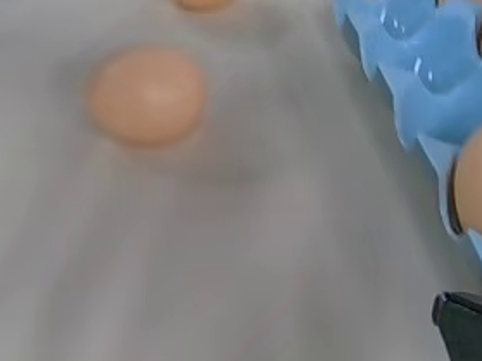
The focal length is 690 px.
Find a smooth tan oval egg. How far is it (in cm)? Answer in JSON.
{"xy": [145, 97], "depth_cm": 26.9}
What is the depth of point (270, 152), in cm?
28.3
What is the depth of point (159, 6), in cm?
37.5
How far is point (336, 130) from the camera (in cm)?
29.2
